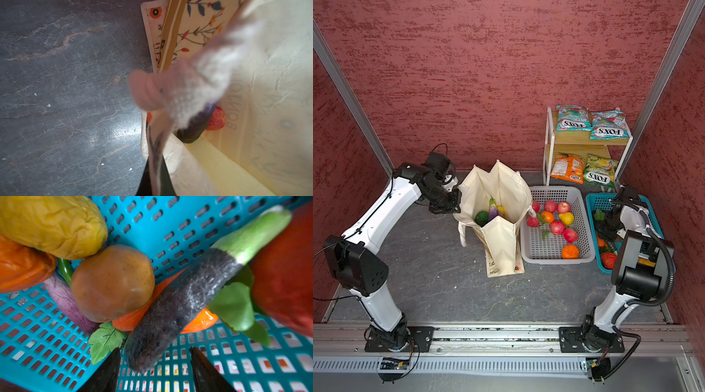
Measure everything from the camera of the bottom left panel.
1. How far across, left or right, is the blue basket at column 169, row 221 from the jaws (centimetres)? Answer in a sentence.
I need to move sideways to line up with the blue basket at column 169, row 221, and the move is 1.4 cm to the right.
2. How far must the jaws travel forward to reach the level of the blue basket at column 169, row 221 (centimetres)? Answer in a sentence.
The axial distance from the jaws to the blue basket at column 169, row 221 is 4.8 cm.
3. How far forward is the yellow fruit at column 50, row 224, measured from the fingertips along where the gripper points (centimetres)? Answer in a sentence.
Depth-wise, along the approach, the yellow fruit at column 50, row 224 lies in front of the fingers by 1.3 cm.
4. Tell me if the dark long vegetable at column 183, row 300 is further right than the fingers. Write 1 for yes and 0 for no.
1
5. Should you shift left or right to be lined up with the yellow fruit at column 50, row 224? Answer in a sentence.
Measured against the claw, the yellow fruit at column 50, row 224 lies left.
